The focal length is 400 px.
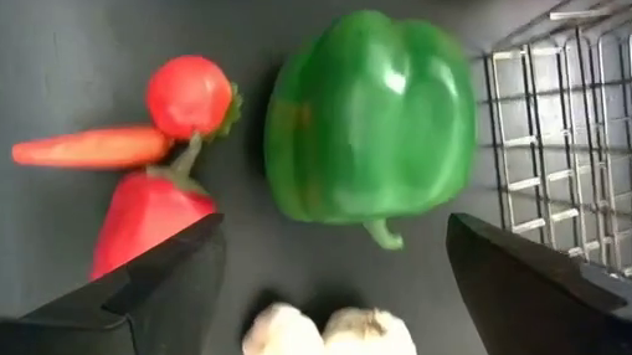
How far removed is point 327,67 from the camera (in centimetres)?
13.2

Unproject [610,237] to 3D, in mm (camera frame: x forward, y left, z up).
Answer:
(271, -195, -40)

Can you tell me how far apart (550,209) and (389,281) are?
115 millimetres

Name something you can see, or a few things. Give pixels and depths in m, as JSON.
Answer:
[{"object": "green pepper", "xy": [369, 119], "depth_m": 0.126}, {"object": "small red tomato", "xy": [190, 93], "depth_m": 0.149}]

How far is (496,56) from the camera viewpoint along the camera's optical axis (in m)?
0.231

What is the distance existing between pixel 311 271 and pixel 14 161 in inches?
5.24

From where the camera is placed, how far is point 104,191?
0.165 m

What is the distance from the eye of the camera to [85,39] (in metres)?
0.158

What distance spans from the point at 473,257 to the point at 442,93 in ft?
0.193

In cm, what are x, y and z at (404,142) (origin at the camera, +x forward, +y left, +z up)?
(13.0, -2.8, 1.1)

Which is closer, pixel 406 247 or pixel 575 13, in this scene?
pixel 406 247

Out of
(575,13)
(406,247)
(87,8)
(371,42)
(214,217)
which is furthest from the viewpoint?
(575,13)

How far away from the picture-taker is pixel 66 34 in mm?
156

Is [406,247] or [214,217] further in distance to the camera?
[406,247]

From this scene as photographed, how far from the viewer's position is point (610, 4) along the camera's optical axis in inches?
10.30

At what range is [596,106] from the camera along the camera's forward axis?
26.0 centimetres

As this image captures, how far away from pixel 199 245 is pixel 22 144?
0.377 feet

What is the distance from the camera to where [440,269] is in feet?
0.741
